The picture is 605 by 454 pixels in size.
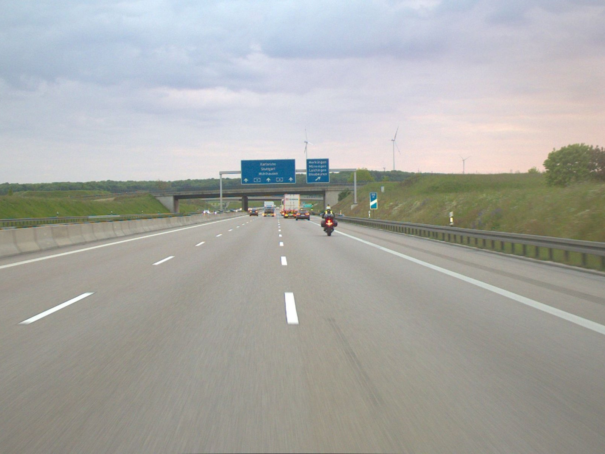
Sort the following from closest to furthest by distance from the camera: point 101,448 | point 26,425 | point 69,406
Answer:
point 101,448 < point 26,425 < point 69,406

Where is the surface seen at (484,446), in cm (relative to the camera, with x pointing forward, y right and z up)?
(836, 117, -140)

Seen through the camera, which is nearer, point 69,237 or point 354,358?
point 354,358

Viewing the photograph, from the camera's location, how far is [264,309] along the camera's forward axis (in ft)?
63.1

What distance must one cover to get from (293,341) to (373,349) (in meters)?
1.12

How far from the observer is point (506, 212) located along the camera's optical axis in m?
68.1

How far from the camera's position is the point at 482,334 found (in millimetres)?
15960

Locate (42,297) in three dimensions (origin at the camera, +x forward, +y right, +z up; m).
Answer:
(21.57, -4.34, -1.16)

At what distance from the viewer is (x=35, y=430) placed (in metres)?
8.91

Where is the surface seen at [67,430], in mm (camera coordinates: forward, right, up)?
(8872, -1617, -1388)

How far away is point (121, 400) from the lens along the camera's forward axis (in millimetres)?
10200

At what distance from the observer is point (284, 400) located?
33.7 ft

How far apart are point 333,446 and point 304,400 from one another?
196cm

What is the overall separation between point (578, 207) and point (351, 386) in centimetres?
4219

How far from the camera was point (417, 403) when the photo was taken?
33.4 feet

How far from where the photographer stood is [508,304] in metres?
20.5

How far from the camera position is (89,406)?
9.94 m

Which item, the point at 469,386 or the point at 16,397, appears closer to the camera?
the point at 16,397

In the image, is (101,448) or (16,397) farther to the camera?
(16,397)

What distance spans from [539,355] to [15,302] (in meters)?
9.61

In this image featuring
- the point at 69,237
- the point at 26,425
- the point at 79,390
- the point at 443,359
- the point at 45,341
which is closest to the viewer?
the point at 26,425

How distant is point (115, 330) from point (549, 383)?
20.7 feet

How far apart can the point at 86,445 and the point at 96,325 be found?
8.33 metres
